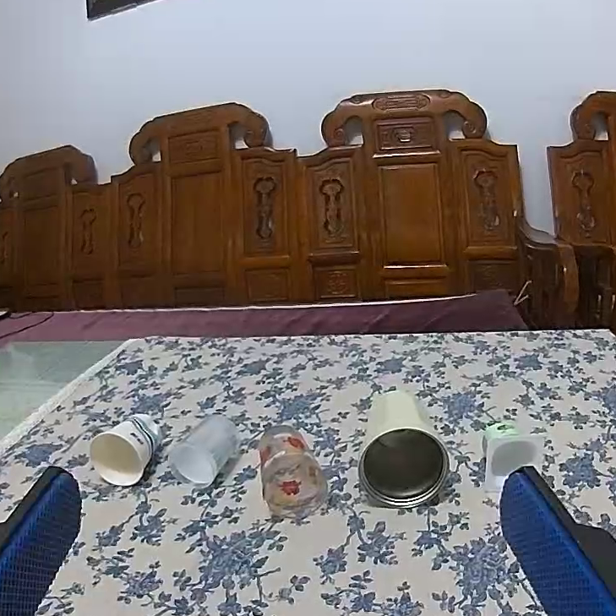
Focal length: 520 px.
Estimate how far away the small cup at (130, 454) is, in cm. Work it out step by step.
Real size: about 6.6 cm
Opposite edges: (115, 426), (142, 476)
Size in pixels = sqrt((142 - 115)^2 + (476 - 426)^2) = 57 px
Depth = focal length * real size / size in pixels = 520 * 6.6 / 57 = 60.2 cm
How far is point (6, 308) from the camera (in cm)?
201.3
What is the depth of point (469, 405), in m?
0.685
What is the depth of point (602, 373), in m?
0.718
